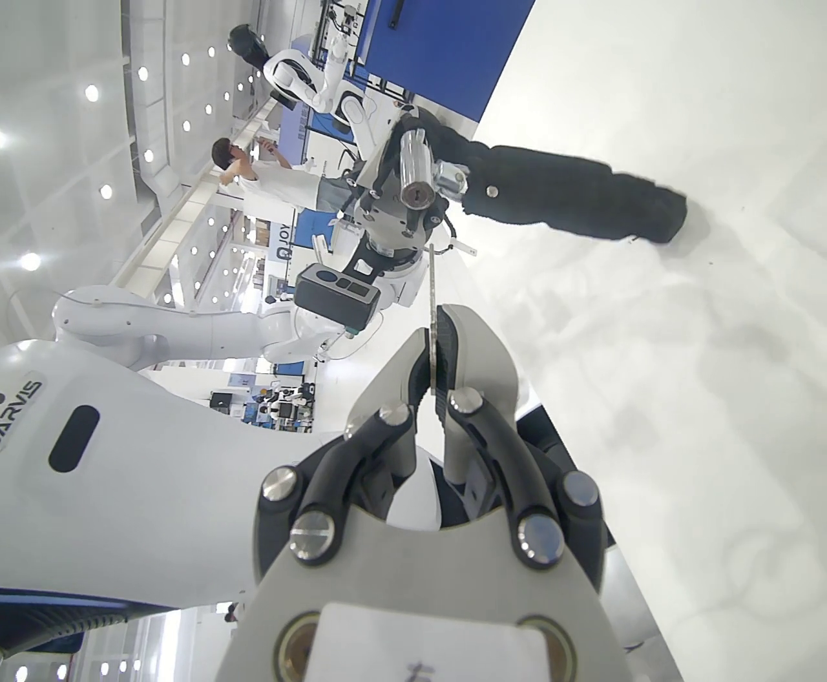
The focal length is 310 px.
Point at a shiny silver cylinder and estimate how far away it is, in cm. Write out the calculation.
Position in the image: (417, 192)
Opposite edges: (400, 169), (432, 169)
Span in the image = 432 - 400 = 32 px
Physical span: about 1.8 cm
Distance from the camera = focal length * physical span / span in the image = 310 * 1.8 / 32 = 17.4 cm
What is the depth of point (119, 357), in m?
0.439
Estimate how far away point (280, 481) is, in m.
0.071
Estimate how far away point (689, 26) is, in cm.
27.8
